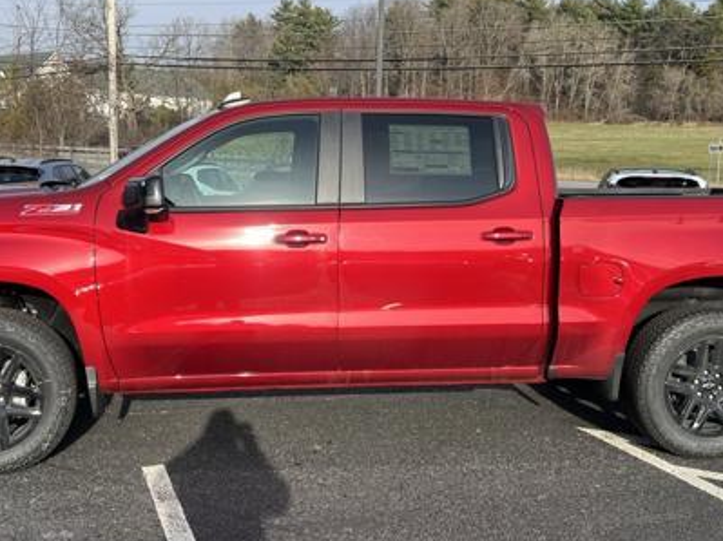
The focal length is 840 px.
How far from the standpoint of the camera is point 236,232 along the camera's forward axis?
13.5 ft

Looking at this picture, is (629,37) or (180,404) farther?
(629,37)

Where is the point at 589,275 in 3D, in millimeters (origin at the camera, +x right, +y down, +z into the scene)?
(1183, 28, 4389)

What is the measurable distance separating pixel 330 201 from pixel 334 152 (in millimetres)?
266

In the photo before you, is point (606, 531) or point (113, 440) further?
point (113, 440)

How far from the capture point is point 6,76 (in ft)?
143

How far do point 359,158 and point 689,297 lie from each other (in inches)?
80.7

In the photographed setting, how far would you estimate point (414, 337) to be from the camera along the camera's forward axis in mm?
4318

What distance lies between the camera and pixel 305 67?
52.1m

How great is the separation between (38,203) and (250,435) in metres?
1.77

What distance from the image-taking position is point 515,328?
173 inches

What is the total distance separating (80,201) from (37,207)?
0.69 feet

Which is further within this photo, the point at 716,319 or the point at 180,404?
the point at 180,404

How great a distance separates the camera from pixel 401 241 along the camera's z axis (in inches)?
166

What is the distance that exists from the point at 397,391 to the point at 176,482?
1933 millimetres

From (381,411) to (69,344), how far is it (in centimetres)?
198

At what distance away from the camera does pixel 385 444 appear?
474cm

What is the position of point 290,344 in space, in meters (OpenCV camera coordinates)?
(-0.36, 0.38, 4.24)

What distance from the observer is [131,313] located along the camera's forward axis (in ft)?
13.4

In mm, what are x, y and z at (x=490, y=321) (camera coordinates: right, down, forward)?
(664, 262, 4360)

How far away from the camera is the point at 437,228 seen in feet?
14.0

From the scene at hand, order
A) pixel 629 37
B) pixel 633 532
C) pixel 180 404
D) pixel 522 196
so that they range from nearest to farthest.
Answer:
1. pixel 633 532
2. pixel 522 196
3. pixel 180 404
4. pixel 629 37

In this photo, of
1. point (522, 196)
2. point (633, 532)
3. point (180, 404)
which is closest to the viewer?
point (633, 532)
